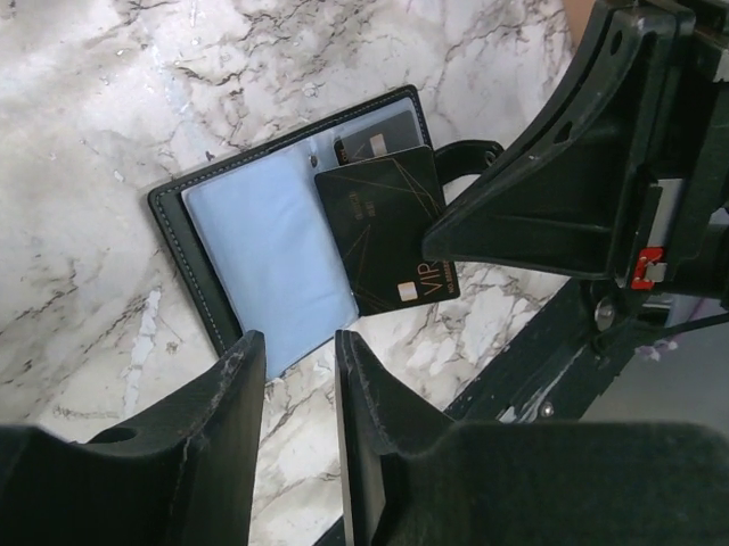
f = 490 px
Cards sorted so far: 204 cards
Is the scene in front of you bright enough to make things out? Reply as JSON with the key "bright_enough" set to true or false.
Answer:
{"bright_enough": true}
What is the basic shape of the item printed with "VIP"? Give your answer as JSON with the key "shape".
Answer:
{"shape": "rectangle"}
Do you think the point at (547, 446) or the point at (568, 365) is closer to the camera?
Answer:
The point at (547, 446)
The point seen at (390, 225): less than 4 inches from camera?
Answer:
No
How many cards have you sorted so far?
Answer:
I have sorted 204 cards so far.
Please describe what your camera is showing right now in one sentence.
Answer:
An open dark card holder with clear sleeves and black cards lies on a marbled surface, with black gripper parts reaching in from the edges of the view.
